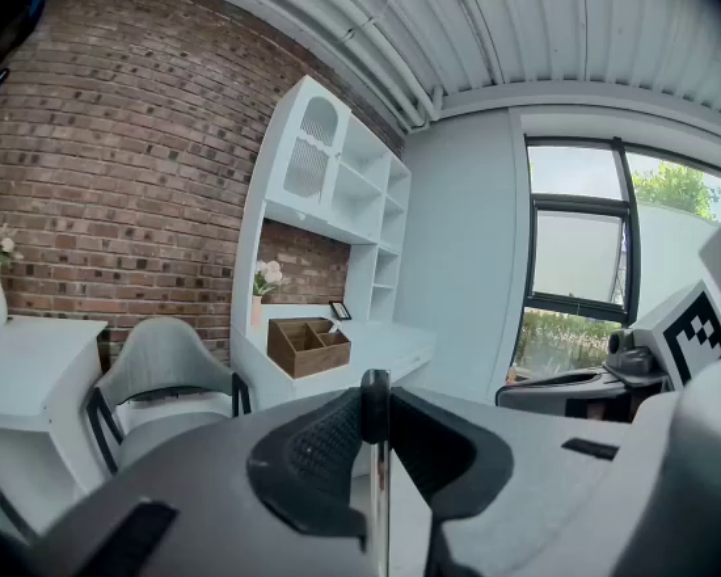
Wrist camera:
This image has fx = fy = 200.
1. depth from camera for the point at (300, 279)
Around 117.1 centimeters.
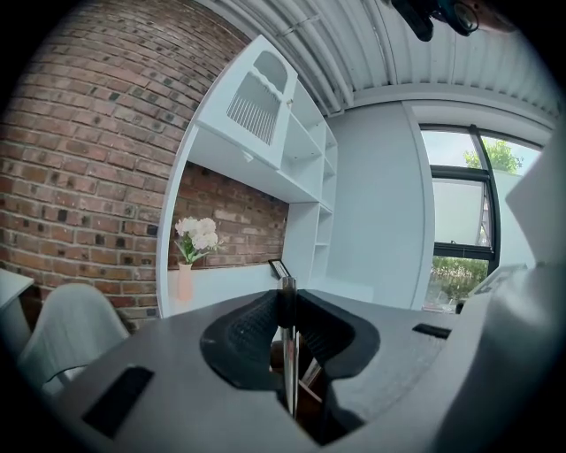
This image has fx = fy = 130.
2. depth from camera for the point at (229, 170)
Around 50.0 centimeters.
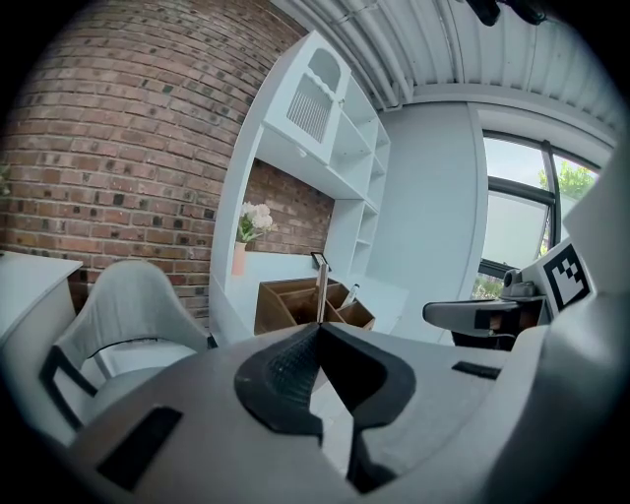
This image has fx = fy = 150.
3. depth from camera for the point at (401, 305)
Around 67.0 centimeters.
